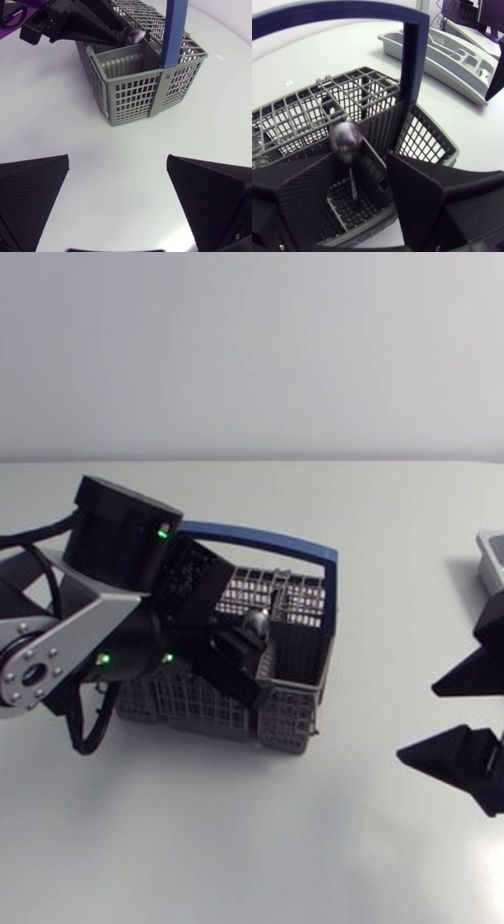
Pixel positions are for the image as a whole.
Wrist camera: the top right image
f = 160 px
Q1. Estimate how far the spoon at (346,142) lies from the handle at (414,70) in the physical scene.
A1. The handle at (414,70) and the spoon at (346,142) sit about 7.8 cm from each other.

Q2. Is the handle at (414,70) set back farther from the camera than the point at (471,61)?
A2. no

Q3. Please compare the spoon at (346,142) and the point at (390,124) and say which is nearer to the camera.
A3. Between the spoon at (346,142) and the point at (390,124), the one that comes first in depth is the spoon at (346,142).

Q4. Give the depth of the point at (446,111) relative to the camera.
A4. The point at (446,111) sits 32.2 cm from the camera.

